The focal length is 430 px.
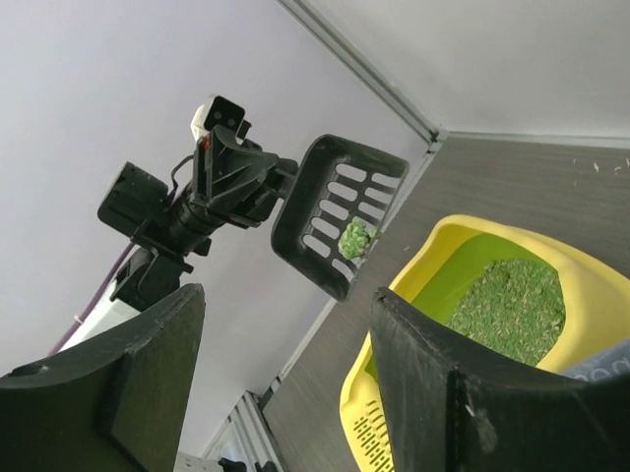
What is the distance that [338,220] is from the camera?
1.039ft

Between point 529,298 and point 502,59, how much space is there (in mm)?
338

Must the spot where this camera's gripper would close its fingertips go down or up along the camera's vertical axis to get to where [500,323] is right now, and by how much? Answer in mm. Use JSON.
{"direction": "down", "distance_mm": 94}

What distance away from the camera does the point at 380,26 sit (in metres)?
0.726

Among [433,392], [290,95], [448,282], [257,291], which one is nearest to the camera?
[433,392]

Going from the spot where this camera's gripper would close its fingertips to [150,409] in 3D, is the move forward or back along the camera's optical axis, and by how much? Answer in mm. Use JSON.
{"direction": "back", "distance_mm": 56}

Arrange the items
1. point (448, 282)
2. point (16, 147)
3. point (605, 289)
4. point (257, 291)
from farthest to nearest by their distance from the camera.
1. point (257, 291)
2. point (16, 147)
3. point (448, 282)
4. point (605, 289)

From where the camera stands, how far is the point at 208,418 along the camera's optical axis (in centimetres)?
96.0

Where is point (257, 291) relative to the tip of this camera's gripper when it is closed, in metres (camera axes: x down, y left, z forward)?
(0.102, 0.116, 0.778)

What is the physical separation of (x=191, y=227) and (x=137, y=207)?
0.061m

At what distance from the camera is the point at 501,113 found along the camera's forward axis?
748 mm

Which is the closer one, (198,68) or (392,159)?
(392,159)

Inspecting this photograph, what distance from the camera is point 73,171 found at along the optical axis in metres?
0.720

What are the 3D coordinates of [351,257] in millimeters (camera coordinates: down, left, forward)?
(15, -25, 295)

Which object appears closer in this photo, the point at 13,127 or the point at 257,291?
the point at 13,127

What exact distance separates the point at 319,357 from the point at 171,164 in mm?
472

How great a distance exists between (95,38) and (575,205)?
0.779 m

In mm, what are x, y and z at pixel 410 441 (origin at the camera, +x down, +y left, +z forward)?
(48, -22, 99)

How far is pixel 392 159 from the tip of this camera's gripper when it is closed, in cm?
16.3

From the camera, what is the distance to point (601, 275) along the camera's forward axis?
42.3 cm

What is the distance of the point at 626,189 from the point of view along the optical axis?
1.839ft

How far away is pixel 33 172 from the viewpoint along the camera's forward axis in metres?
0.696

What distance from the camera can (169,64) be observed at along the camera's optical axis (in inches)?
29.15

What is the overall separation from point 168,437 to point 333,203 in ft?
0.778

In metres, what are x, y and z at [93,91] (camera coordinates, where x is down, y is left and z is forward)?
(-0.245, 0.377, 0.702)

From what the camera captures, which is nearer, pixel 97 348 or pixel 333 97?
pixel 97 348

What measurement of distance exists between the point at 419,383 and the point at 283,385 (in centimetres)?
84.7
